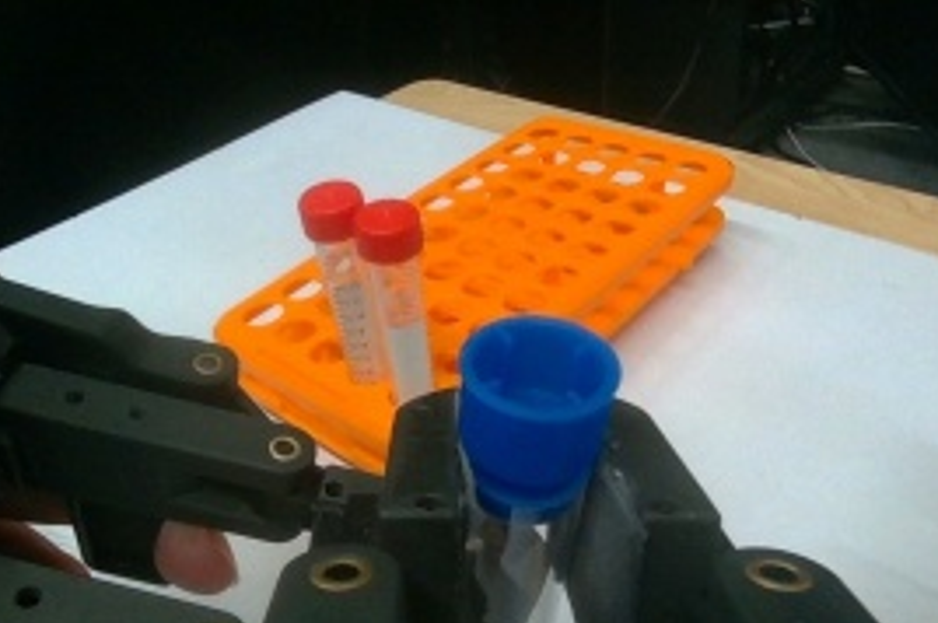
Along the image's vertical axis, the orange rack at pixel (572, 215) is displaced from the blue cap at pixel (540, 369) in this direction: up.
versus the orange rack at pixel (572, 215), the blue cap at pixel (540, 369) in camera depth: closer
